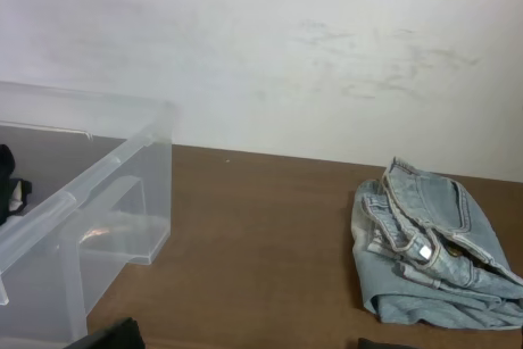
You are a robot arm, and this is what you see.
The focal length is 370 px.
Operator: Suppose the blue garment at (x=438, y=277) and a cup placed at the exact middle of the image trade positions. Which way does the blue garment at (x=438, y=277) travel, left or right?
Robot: left
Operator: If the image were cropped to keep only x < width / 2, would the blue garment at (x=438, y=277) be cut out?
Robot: yes
